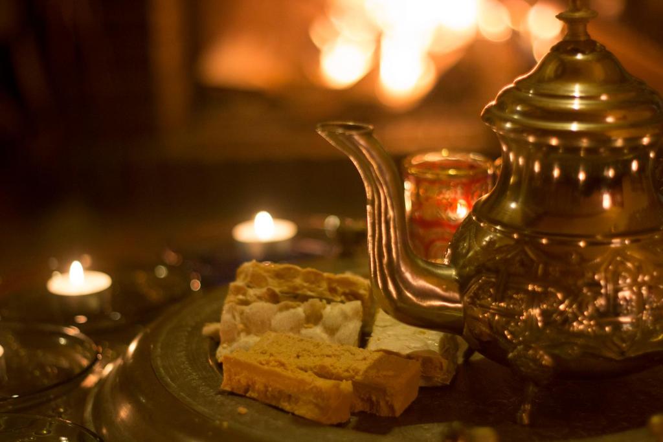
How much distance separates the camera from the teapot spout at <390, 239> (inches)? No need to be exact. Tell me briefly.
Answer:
Close to 24 inches.
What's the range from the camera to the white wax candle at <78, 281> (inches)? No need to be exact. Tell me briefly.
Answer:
32 inches from the camera.
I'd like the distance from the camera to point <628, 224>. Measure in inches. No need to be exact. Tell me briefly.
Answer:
About 23 inches from the camera.
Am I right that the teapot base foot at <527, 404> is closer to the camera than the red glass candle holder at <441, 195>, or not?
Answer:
yes
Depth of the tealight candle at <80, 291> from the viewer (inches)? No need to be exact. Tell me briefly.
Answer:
31 inches.
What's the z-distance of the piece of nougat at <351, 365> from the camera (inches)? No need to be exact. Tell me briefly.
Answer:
Looks like 24 inches.
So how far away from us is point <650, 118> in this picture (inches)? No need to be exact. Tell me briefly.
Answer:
23 inches from the camera.
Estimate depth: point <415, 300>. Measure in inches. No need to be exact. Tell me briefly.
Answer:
24 inches, roughly.
